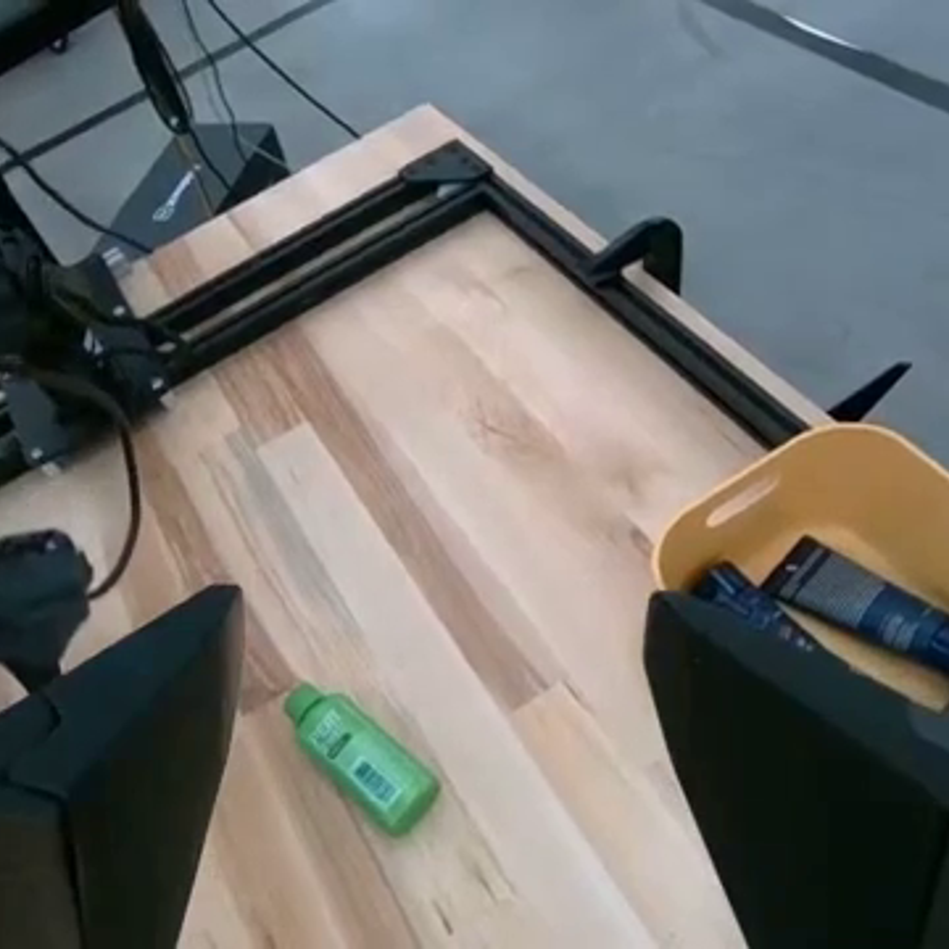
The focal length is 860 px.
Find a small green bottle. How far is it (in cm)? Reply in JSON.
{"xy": [367, 763], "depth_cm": 45.6}
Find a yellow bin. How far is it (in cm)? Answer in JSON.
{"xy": [852, 488], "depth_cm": 45.7}
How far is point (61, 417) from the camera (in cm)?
67.6
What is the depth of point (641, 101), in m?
2.200
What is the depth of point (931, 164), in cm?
182.7
